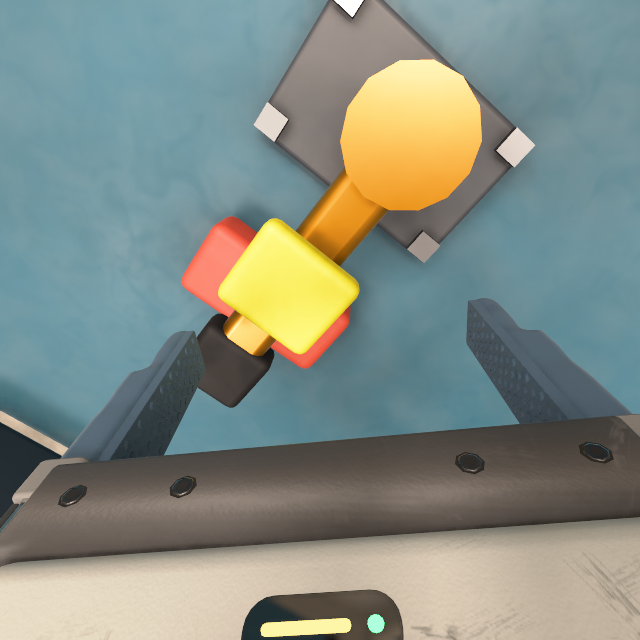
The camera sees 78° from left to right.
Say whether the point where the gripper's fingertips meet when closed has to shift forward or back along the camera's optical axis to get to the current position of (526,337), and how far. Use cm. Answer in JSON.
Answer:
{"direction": "back", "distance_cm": 4.0}

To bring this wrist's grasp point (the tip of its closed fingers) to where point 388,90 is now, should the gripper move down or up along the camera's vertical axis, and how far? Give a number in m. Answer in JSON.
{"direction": "up", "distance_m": 0.089}

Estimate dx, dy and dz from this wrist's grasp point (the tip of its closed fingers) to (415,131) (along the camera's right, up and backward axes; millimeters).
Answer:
(31, 76, 19)

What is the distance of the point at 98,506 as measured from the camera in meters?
0.069

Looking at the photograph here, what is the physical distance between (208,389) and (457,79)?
178 millimetres

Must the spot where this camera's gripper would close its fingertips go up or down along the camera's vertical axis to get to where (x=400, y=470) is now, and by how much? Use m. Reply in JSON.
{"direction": "down", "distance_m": 0.019}

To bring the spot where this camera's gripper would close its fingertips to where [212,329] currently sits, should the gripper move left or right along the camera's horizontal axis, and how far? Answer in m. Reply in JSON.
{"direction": "left", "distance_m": 0.058}

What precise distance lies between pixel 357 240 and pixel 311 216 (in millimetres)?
22

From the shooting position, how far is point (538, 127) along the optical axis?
25.4 centimetres

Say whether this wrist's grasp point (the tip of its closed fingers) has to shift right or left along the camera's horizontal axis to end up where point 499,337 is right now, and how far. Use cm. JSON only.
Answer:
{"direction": "right", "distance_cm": 5.4}

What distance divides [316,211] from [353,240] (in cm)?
2.0

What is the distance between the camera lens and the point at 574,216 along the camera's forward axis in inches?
10.84

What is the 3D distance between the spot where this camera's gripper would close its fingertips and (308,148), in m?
0.153

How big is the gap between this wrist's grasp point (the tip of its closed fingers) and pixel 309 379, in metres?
0.202

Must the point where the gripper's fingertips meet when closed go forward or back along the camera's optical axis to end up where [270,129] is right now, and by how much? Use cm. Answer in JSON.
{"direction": "forward", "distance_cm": 8.6}

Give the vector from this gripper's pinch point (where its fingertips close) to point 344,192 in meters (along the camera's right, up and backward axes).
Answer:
(0.006, 0.059, 0.003)

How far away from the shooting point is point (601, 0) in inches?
8.80

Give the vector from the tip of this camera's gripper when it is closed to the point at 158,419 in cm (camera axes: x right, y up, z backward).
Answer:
(-5.5, -2.4, 4.0)

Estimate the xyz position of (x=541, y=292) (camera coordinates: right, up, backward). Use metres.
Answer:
(0.170, 0.021, -0.302)

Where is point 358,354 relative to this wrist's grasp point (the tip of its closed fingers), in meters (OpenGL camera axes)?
(0.029, -0.023, -0.179)
